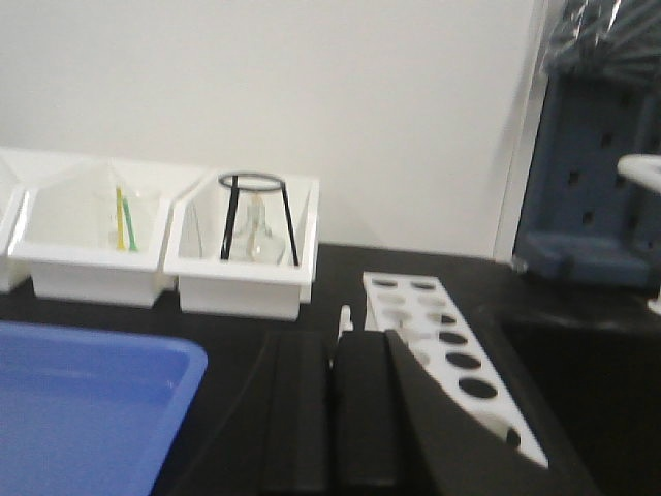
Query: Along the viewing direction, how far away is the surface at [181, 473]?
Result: 13.8 inches
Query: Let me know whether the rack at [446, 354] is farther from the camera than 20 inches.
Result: No
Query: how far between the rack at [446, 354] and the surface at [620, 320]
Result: 16.6 inches
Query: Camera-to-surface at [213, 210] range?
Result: 27.1 inches
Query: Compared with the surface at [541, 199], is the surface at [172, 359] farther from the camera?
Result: No
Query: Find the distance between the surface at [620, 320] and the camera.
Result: 25.4 inches
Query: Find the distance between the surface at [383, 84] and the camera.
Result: 29.5 inches
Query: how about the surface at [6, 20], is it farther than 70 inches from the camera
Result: No
